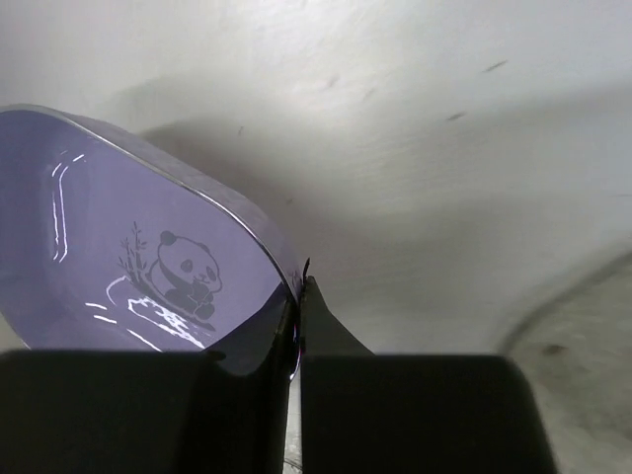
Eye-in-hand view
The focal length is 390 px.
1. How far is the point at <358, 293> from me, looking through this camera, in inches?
7.8in from the camera.
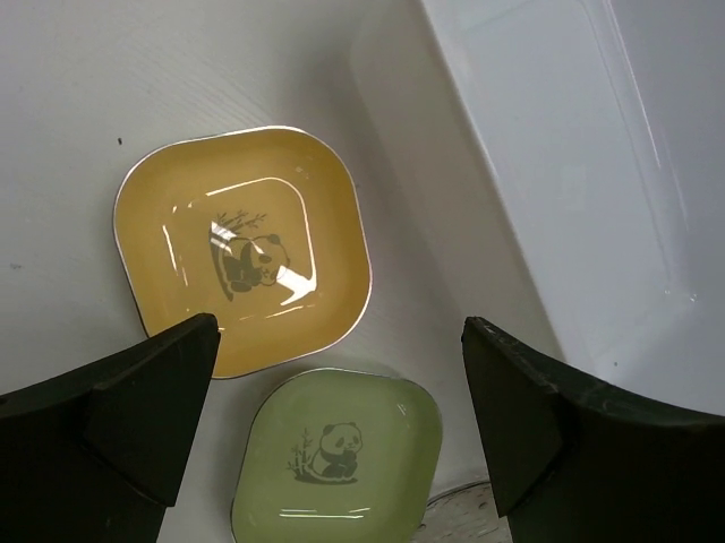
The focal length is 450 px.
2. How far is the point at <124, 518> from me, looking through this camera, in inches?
3.6in from the camera.
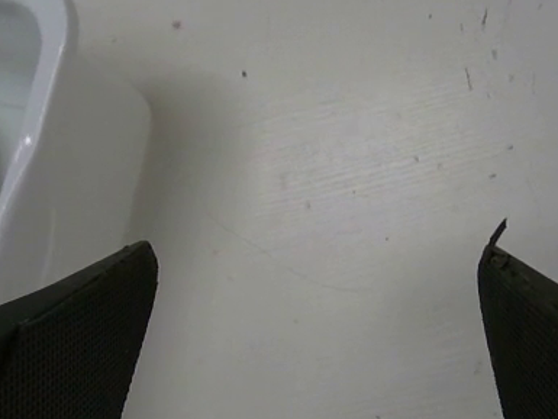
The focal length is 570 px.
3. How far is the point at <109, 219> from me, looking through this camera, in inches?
15.9in from the camera.
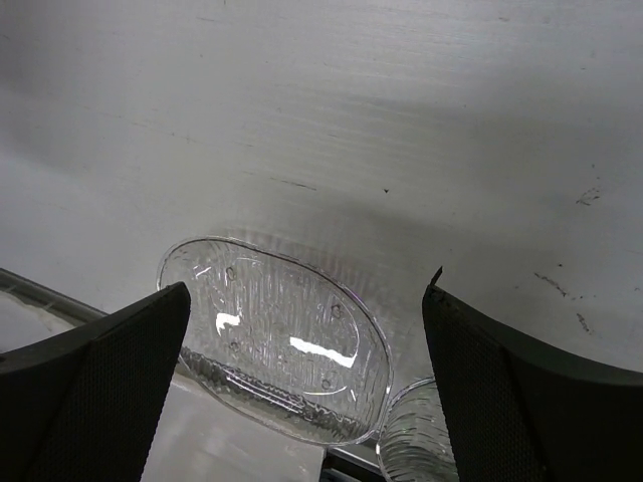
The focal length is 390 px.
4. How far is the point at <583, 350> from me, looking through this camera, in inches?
6.6in from the camera.
